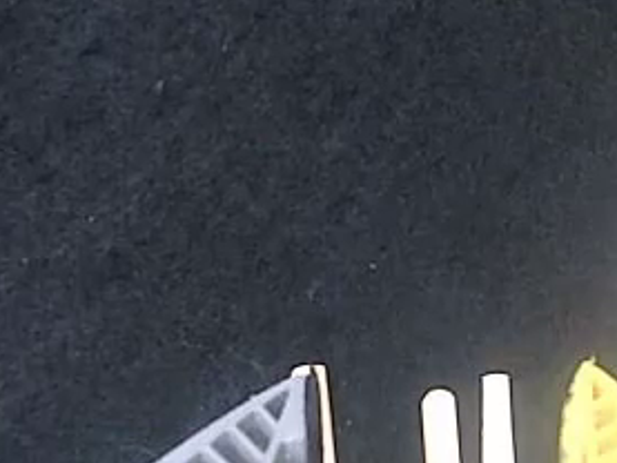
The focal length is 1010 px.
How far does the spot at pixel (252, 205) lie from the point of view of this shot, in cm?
17.1 cm from the camera.
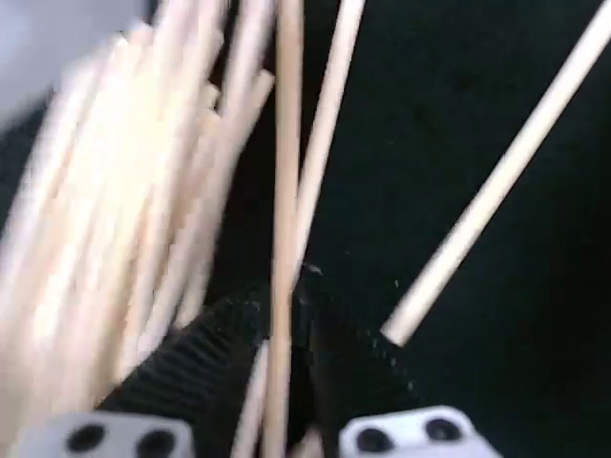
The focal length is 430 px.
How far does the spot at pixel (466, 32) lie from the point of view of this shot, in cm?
10.6 cm from the camera.
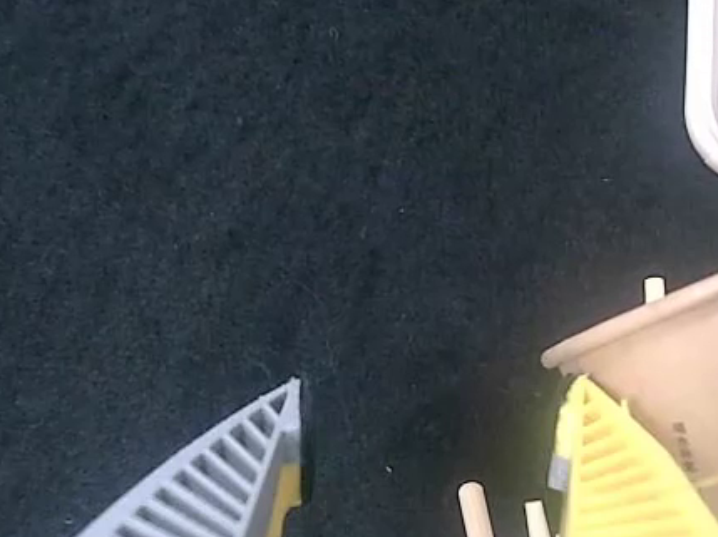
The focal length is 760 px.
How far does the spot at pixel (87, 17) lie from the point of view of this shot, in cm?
20.2 cm from the camera.
